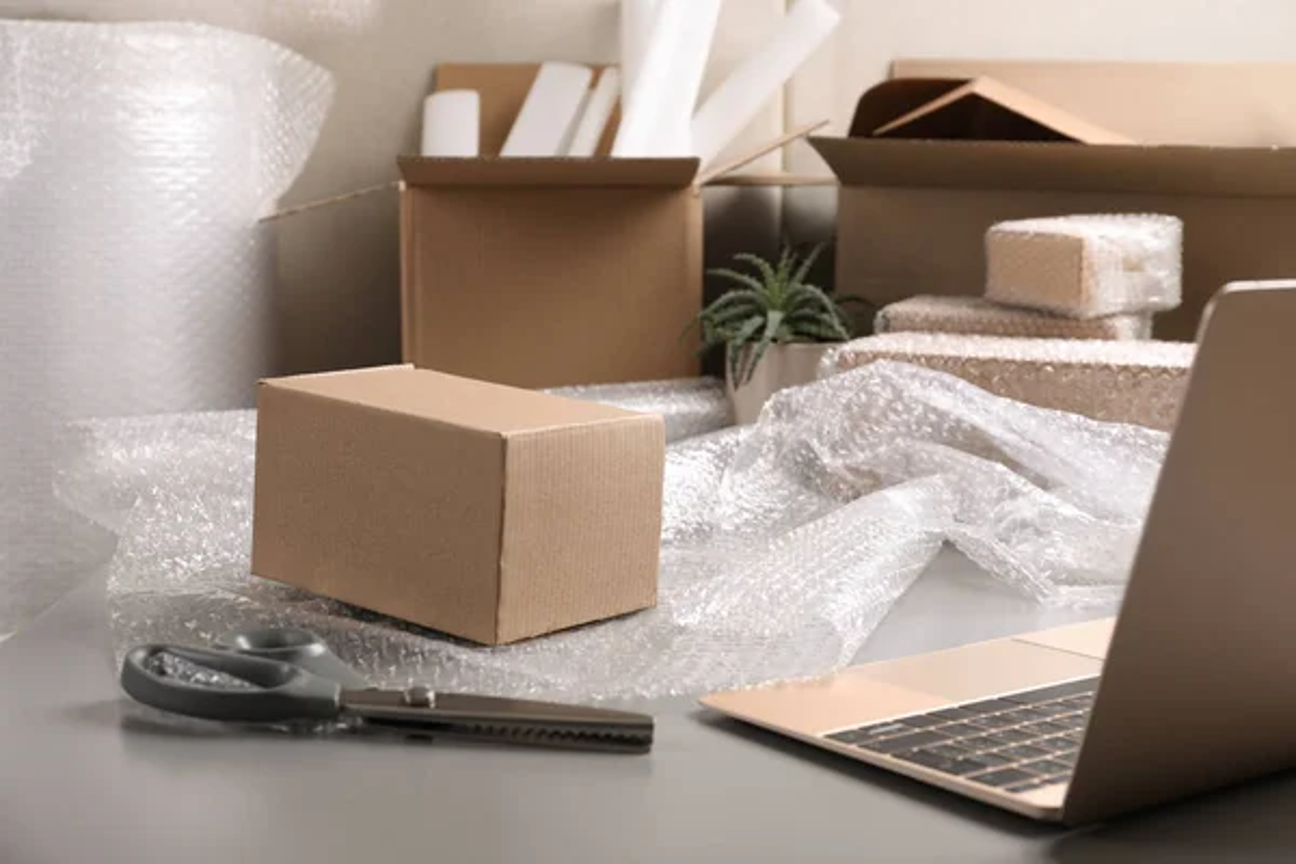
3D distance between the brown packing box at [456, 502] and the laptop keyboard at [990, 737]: 0.3 metres.
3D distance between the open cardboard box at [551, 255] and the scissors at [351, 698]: 0.9 metres.
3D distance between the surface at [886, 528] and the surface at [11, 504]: 0.9 metres.
